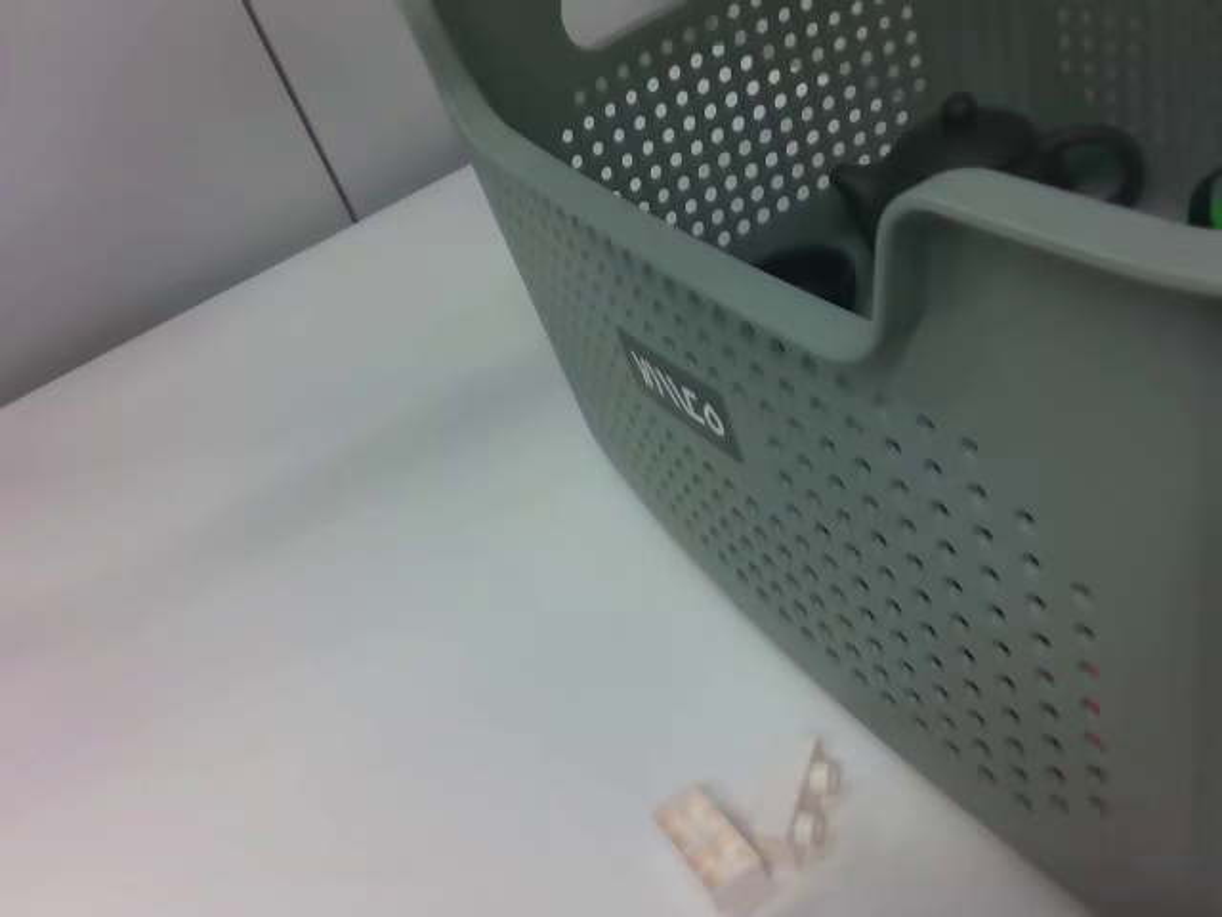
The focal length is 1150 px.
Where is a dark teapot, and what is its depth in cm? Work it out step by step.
Pixel: (969, 134)
Edges: (833, 180), (1128, 137)
Size in pixels = sqrt((1128 - 833)**2 + (180 - 137)**2) = 298 px
True size ~ 11.4 cm
Distance from the camera = focal length * true size / size in pixels = 1150 * 11.4 / 298 = 44.0 cm
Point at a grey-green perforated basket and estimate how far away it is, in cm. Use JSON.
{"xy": [951, 488], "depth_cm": 19.7}
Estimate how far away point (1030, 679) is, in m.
0.213
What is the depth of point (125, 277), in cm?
70.5
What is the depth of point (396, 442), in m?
0.509
